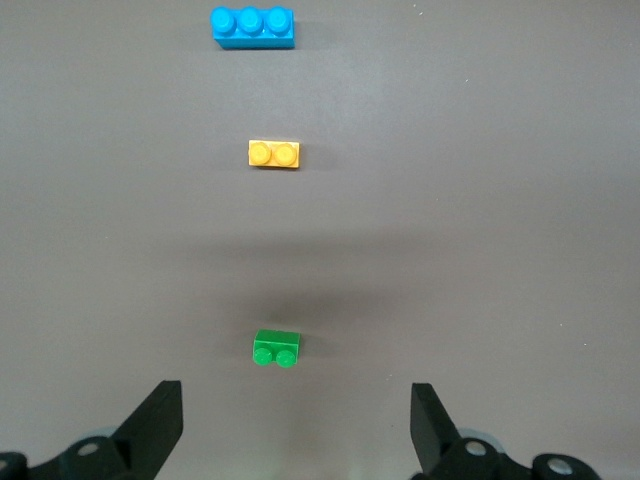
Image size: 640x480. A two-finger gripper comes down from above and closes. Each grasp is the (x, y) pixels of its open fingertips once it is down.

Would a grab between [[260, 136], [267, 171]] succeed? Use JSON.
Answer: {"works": true}

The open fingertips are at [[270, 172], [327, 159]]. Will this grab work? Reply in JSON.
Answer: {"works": false, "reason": "slips"}

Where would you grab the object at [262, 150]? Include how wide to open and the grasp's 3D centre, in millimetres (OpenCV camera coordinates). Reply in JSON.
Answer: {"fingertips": [[275, 134], [275, 173]], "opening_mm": 50, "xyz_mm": [-62, -117, 502]}

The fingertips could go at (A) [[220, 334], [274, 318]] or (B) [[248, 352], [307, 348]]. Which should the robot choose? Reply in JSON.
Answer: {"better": "B", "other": "misses"}

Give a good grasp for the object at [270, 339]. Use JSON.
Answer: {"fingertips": [[248, 346], [306, 348]]}

